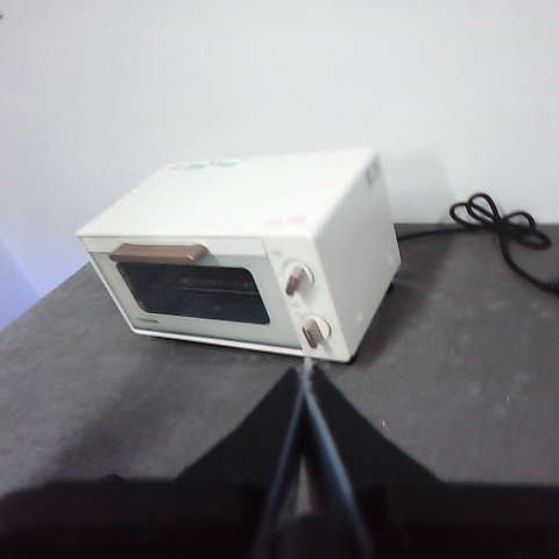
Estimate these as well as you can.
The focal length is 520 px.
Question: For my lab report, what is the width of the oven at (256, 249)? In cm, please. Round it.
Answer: 27 cm

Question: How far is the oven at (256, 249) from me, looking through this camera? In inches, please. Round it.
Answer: 22 in

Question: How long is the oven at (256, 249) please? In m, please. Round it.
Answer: 0.42 m

